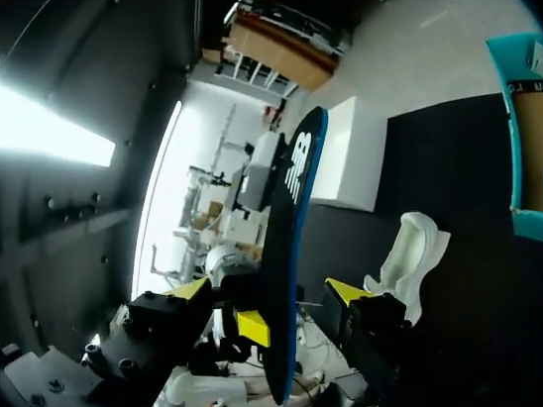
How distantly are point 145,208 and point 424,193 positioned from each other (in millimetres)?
5051

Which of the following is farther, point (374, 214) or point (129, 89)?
point (129, 89)

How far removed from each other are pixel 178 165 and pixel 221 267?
4.864 meters

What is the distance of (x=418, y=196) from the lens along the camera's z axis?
15.93 inches

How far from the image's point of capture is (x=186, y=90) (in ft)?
14.425

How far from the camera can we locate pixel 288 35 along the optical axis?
246.4 centimetres

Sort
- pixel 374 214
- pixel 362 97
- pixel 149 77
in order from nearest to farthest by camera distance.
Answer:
pixel 374 214 → pixel 362 97 → pixel 149 77

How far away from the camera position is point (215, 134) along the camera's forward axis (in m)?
4.725

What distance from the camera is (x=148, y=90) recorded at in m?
3.770

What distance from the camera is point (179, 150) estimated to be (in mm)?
4551

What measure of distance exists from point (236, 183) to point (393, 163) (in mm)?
2822

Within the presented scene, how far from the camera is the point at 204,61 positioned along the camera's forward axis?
4.284m

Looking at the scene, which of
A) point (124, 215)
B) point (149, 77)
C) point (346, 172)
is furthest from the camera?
point (124, 215)

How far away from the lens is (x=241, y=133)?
16.073 feet

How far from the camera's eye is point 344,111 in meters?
0.542

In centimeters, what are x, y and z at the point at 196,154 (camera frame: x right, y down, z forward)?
(-176.6, -115.4, 466.3)

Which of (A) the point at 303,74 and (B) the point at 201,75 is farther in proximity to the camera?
(B) the point at 201,75

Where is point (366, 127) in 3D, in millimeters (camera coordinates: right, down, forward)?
(262, -212, 513)

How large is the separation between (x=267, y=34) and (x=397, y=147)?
3.121m

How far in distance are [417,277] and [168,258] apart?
5343 mm

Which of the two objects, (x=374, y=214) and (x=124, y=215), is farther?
(x=124, y=215)

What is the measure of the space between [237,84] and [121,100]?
2.827 meters

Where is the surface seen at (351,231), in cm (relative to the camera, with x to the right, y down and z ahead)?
(24.5, 8.4, 60.9)
